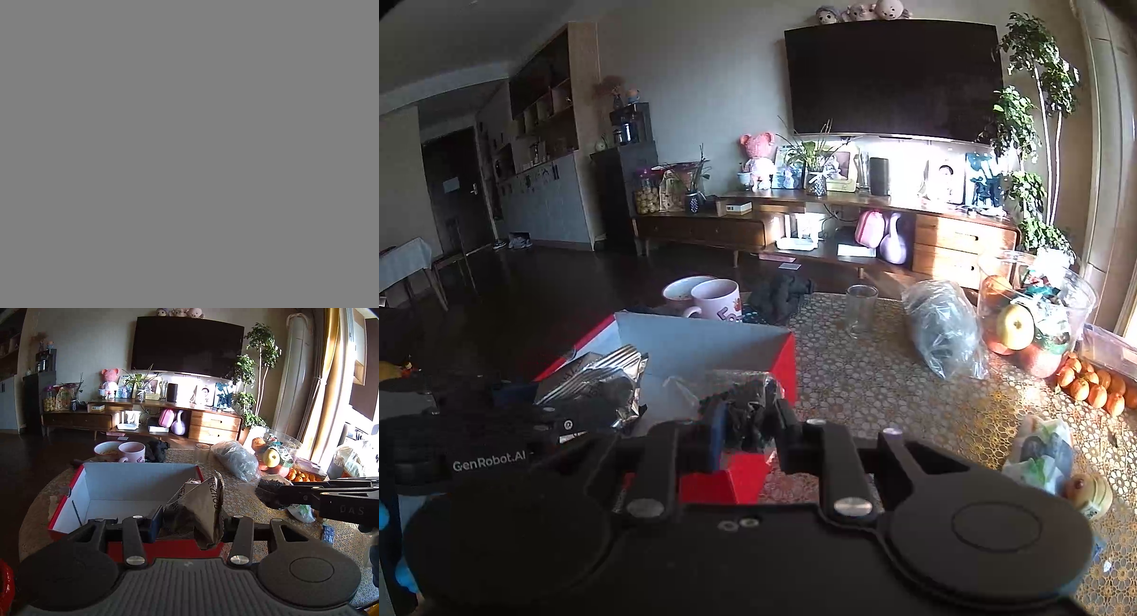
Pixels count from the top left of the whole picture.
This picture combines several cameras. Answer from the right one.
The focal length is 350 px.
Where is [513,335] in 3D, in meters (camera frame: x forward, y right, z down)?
(1.838, -1.474, 0.076)

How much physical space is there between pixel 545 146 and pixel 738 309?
3.89 m

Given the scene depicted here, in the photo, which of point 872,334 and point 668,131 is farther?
point 668,131

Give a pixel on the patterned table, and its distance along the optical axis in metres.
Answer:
[901, 393], 0.452 metres

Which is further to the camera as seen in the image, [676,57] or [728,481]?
[676,57]

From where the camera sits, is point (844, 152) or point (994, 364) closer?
point (994, 364)

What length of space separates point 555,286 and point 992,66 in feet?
10.37

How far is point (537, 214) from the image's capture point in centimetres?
336.1

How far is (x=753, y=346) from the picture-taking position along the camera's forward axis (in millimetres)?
443

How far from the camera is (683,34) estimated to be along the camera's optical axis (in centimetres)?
185.9

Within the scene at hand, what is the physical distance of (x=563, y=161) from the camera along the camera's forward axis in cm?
269.2

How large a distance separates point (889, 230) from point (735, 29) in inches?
64.22

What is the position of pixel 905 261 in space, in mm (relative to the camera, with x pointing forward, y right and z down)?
(1631, 768, -312)

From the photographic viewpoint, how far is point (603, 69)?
2.34 m

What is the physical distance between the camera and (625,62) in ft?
7.23

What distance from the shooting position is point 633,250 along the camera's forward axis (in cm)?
268.2

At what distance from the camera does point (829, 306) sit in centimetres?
69.5

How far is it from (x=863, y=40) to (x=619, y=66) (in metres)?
2.05
